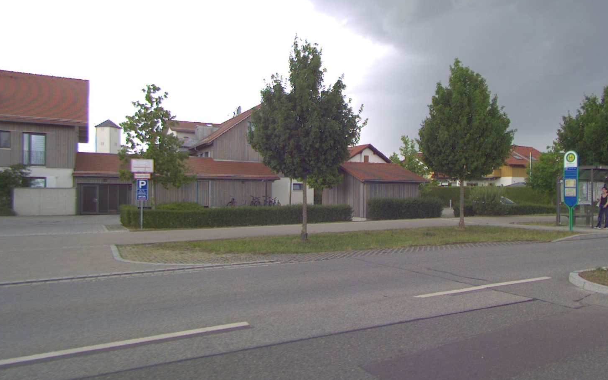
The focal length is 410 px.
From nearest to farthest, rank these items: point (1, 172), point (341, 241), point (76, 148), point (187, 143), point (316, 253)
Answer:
point (316, 253) < point (341, 241) < point (1, 172) < point (76, 148) < point (187, 143)

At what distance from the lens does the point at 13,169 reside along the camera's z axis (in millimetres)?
26311

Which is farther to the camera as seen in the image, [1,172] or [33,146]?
[33,146]

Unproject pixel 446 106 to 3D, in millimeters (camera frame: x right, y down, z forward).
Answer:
(5862, -3308, 16700)

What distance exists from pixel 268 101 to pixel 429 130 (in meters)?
7.02

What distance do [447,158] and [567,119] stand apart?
1134 cm

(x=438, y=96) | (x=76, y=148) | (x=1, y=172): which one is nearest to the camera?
(x=438, y=96)

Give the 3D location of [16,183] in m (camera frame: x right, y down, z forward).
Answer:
(-17.78, -0.42, 26.33)

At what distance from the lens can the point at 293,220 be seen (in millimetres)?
18936

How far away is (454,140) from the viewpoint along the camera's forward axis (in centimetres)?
1623

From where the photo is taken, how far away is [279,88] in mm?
12955

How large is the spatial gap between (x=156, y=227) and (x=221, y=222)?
311 cm

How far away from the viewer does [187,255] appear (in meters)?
9.43

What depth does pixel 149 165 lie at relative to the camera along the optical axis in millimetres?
16735

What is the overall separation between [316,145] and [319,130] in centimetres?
48

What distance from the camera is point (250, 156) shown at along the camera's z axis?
131 feet

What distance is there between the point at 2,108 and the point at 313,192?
29067 millimetres

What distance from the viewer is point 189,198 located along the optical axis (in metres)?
32.2

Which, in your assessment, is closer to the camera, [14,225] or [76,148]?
[14,225]

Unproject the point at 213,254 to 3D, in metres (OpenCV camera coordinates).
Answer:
(-2.08, 1.44, 9.64)

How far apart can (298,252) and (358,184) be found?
14.3m

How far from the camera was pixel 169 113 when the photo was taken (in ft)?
62.4

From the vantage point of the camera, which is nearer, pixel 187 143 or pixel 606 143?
pixel 606 143
